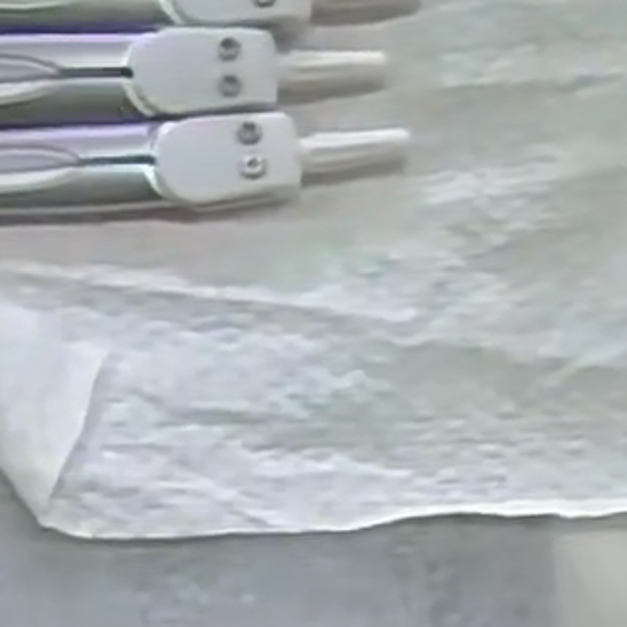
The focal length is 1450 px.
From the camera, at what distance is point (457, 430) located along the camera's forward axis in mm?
243

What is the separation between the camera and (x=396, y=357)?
241 mm

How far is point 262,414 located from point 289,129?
4.9 cm

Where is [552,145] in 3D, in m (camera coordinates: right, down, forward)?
(0.040, -0.029, 0.253)

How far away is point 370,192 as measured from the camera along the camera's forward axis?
254mm

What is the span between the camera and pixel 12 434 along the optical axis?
0.738 feet

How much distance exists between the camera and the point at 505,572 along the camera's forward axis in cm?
23.9

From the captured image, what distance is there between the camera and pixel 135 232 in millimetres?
250

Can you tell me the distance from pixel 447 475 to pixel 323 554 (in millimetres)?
26

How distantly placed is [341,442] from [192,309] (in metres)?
0.033

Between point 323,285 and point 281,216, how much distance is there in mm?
16

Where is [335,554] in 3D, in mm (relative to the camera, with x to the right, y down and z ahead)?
(3, 38, 231)

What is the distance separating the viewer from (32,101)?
247mm

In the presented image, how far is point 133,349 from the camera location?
0.784 ft

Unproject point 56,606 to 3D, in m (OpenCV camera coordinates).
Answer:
(-0.040, 0.045, 0.221)

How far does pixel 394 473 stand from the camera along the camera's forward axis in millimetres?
239

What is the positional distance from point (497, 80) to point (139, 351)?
0.250 ft

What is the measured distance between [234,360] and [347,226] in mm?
31
